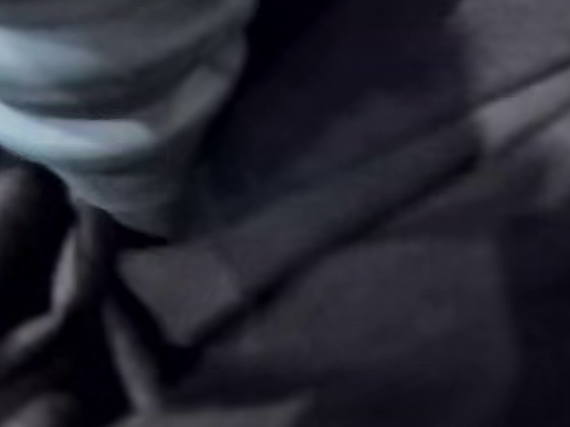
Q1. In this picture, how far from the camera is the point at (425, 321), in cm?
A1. About 6 cm

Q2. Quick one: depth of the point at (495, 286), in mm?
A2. About 60 mm

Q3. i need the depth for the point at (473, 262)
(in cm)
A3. About 6 cm

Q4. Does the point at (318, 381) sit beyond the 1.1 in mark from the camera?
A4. Yes

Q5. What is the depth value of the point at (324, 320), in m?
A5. About 0.06 m

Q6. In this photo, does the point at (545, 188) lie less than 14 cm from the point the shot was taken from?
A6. Yes

